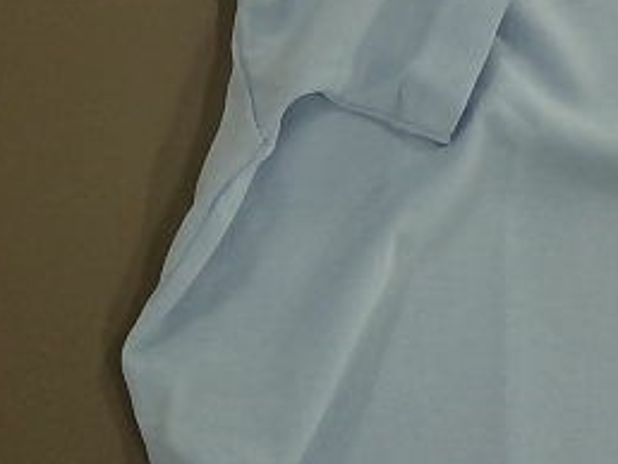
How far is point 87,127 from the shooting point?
13.14 inches

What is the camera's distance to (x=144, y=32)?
34.2cm

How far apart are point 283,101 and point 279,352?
0.077 meters

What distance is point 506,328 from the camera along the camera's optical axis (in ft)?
1.200

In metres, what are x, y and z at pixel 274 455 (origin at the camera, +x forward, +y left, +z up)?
(0.339, 0.011, -0.066)

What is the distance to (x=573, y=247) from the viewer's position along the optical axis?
1.231 ft

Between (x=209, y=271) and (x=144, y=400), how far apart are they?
0.138 ft

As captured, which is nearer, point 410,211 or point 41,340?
point 41,340

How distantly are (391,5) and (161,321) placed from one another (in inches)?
4.99

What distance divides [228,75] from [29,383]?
0.112 meters

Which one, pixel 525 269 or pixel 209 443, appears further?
pixel 525 269

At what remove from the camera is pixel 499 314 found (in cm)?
36.5

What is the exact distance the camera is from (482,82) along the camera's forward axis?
37.1cm

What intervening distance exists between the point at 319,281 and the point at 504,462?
0.271ft

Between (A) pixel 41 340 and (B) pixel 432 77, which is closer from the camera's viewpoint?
(A) pixel 41 340

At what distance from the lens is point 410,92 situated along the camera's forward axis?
1.189 feet

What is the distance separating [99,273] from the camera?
13.04 inches

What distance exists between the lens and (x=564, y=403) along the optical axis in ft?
1.215

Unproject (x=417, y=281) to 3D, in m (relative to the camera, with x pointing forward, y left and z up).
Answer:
(0.357, -0.034, -0.015)

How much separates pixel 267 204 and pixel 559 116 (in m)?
0.107

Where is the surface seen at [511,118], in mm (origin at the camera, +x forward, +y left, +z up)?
(371, -67, 38)
